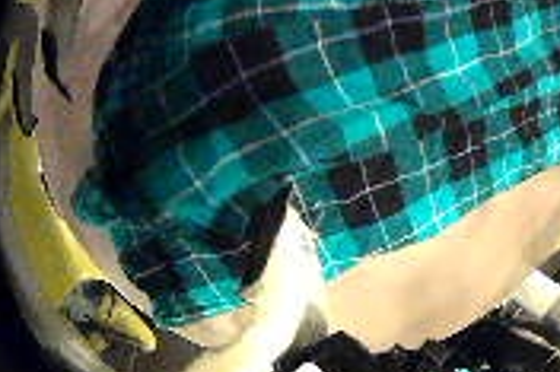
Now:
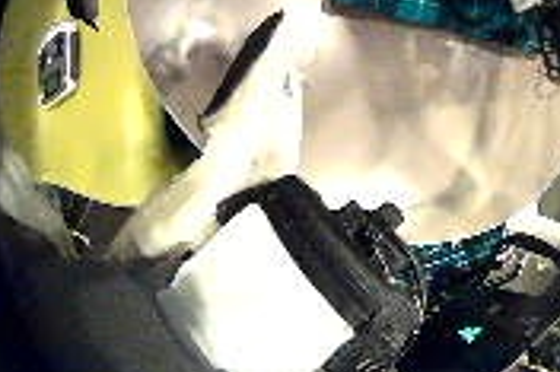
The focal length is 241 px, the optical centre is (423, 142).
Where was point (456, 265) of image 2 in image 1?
hidden
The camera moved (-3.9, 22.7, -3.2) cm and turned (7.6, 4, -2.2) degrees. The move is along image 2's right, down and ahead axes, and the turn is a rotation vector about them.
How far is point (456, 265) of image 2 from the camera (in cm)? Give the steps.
Match in image 1: hidden, so can't triangulate
Depth by eye ~ 43.5 cm
